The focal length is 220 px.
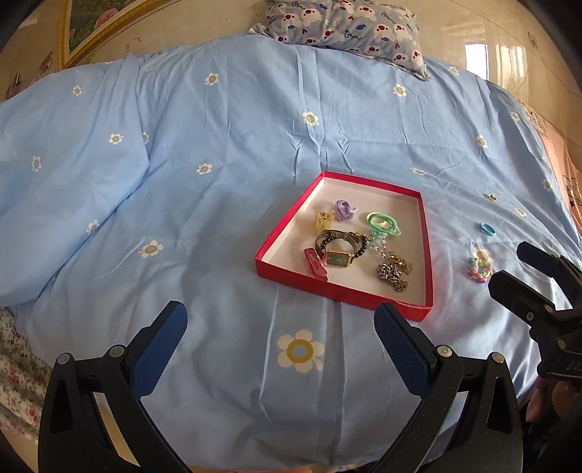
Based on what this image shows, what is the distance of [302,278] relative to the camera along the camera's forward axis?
0.795 feet

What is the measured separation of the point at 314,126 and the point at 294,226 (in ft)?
1.166

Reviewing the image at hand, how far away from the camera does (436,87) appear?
0.477 m

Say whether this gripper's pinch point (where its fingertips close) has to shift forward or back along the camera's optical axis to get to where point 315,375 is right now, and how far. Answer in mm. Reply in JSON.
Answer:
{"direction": "forward", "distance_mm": 48}

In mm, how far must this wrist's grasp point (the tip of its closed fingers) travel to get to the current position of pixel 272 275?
132

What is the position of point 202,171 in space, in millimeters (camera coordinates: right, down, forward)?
(-220, -191, 582)

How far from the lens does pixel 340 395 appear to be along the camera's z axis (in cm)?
15.8

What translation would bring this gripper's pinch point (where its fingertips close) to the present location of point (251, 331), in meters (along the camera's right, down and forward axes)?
(-0.030, 0.063, 0.093)

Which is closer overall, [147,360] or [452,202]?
[147,360]

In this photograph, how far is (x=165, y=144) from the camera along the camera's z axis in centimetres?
62.0

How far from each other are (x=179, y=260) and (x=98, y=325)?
177mm

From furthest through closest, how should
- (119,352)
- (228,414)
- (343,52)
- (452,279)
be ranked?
(343,52)
(452,279)
(228,414)
(119,352)

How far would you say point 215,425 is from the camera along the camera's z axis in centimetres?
15.1

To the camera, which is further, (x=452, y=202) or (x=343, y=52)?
(x=343, y=52)

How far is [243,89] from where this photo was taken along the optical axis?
1.765ft

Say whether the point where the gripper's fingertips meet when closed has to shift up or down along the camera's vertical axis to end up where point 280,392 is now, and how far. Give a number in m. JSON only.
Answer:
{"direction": "down", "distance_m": 0.106}

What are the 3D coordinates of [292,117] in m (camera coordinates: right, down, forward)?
(0.033, -0.331, 0.546)

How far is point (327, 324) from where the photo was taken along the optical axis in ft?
0.720

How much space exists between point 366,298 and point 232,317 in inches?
5.83

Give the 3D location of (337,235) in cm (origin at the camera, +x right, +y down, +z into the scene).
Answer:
(8.1, -0.6, 31.2)

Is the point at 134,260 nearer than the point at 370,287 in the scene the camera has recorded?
No

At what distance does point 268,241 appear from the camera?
28.7cm

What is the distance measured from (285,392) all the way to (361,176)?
446 millimetres

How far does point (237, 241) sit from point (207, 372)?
0.648 ft

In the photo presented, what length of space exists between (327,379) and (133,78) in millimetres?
1021

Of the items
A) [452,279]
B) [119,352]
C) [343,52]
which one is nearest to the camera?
[119,352]

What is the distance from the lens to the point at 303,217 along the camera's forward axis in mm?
370
